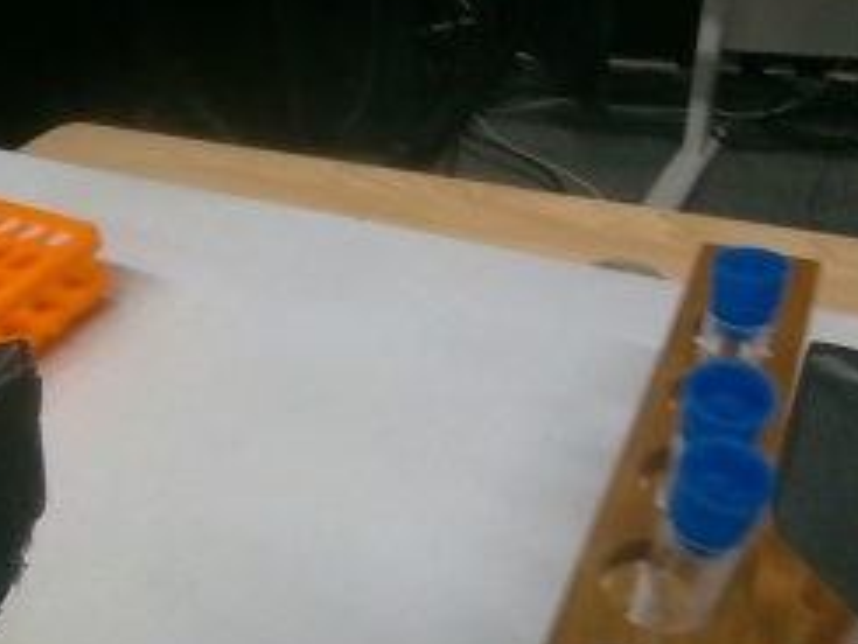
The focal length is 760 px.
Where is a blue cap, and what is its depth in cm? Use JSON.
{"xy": [723, 481], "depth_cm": 13.5}
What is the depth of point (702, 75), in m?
1.513
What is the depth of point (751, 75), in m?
1.909
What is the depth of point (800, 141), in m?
1.649
